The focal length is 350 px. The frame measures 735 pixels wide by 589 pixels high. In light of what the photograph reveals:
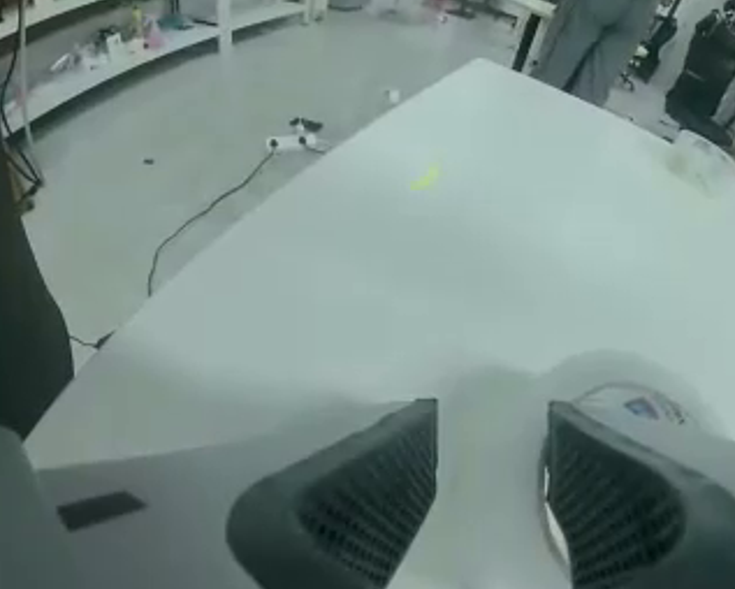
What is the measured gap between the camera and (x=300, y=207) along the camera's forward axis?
0.808ft

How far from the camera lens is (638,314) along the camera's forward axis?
198mm

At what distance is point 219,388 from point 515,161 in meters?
0.296

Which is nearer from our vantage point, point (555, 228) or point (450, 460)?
point (450, 460)

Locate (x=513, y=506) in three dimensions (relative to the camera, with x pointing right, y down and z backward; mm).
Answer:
(58, 100, -142)

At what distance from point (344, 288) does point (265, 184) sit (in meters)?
1.358

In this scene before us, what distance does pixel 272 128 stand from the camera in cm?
167.5

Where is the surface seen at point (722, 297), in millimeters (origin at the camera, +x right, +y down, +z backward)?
(298, 18, -200)

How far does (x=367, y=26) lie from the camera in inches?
112.36

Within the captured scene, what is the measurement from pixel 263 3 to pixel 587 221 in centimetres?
371.2

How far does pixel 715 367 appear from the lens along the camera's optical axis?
0.168m

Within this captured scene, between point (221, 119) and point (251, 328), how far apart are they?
188.5 centimetres

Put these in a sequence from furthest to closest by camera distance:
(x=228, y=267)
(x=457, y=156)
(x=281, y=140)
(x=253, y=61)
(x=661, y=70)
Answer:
1. (x=661, y=70)
2. (x=253, y=61)
3. (x=281, y=140)
4. (x=457, y=156)
5. (x=228, y=267)

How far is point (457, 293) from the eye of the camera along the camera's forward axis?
21.0 centimetres

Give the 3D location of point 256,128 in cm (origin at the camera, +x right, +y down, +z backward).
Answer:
(-58.6, -77.7, -166.4)

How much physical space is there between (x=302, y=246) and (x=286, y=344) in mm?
66

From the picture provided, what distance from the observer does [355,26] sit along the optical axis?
2818 millimetres

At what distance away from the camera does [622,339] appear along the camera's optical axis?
7.38 inches

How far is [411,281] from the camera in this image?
21.4 cm

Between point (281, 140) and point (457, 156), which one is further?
point (281, 140)

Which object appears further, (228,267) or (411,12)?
(411,12)

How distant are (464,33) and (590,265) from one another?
405.2 cm

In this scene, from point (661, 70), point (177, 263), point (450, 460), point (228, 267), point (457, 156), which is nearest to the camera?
point (450, 460)
